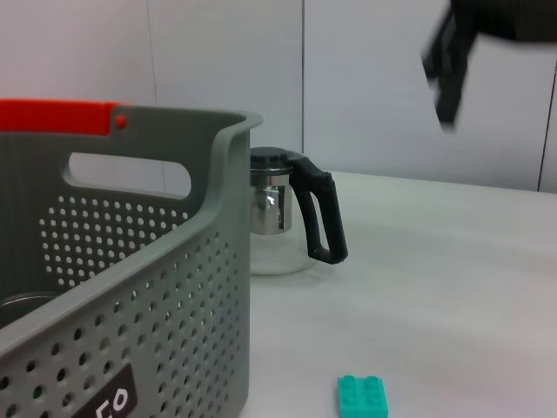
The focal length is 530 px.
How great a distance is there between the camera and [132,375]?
0.218 m

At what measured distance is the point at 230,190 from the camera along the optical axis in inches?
10.88

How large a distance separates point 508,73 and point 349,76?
23.6 cm

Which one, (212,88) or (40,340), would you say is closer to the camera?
(40,340)

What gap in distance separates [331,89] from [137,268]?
0.737 metres

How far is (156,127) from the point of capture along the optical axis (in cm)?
35.7

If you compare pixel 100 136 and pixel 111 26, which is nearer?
pixel 100 136

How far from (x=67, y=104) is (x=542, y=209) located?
620 mm

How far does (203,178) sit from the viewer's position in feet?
1.151

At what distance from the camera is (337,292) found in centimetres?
50.8

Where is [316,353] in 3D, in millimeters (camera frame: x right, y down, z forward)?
(34, 110, 414)

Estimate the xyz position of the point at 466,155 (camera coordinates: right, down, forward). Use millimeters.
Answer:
(305, -91, 843)

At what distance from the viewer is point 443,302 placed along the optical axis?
1.597ft

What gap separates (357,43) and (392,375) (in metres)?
0.600

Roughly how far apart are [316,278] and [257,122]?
0.279 m

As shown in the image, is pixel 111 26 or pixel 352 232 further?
pixel 352 232

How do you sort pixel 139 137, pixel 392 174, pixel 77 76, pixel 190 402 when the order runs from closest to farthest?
pixel 190 402 < pixel 139 137 < pixel 77 76 < pixel 392 174

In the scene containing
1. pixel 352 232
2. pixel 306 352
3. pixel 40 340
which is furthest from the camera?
pixel 352 232

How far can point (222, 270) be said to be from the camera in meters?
0.285

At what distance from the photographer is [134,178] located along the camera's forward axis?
22.61 inches

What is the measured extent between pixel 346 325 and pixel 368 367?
5.8cm

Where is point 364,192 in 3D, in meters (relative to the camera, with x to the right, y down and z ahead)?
(0.139, -0.030, 0.805)

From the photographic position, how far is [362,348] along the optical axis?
0.420m
